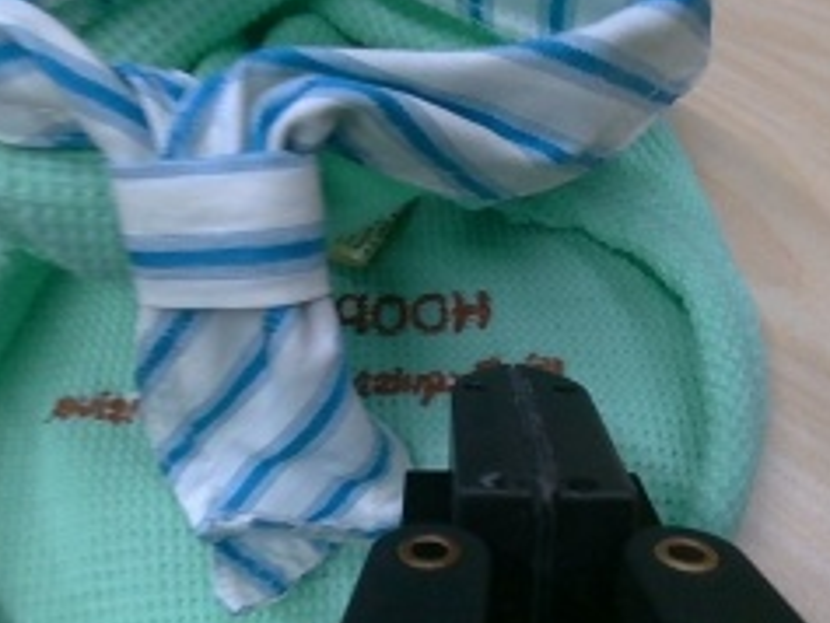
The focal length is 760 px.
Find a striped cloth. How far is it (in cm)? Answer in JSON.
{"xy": [481, 124], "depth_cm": 11.8}
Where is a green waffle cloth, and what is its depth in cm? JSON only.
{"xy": [33, 558], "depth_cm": 11.9}
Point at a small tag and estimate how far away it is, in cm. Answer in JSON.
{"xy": [358, 246], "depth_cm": 14.6}
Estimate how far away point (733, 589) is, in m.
0.063
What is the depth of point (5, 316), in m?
0.138
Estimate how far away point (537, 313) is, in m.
0.137
